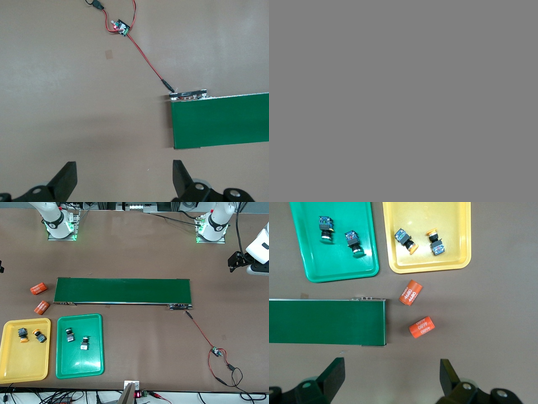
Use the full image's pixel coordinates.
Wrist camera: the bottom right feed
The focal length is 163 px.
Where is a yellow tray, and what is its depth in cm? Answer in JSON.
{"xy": [437, 263], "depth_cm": 54.6}
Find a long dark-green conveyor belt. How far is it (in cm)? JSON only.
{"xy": [324, 322], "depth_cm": 52.8}
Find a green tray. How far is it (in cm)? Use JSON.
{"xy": [332, 265], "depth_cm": 56.1}
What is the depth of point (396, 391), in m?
0.645
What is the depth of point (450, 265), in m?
0.530
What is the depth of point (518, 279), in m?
0.545
